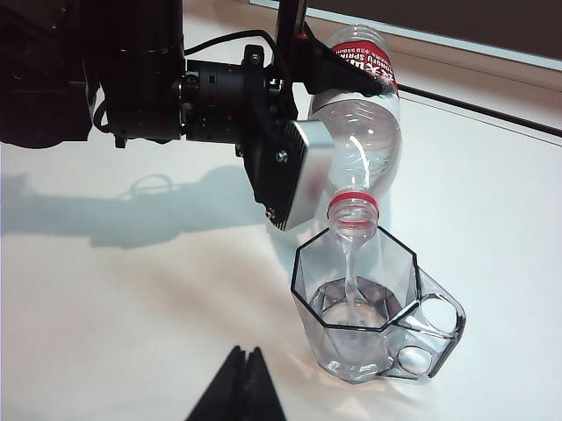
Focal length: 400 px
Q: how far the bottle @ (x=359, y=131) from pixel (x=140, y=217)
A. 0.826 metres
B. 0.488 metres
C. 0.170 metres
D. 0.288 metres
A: D
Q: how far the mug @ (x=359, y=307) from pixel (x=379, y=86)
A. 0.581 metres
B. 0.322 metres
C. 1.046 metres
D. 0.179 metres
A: D
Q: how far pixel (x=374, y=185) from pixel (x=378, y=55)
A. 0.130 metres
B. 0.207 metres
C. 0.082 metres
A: A
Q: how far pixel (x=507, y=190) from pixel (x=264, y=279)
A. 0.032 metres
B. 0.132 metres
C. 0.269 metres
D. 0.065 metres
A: C
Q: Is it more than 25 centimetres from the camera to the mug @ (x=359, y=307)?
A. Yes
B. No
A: A
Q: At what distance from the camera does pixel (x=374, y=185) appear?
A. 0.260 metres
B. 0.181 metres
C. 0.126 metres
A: A
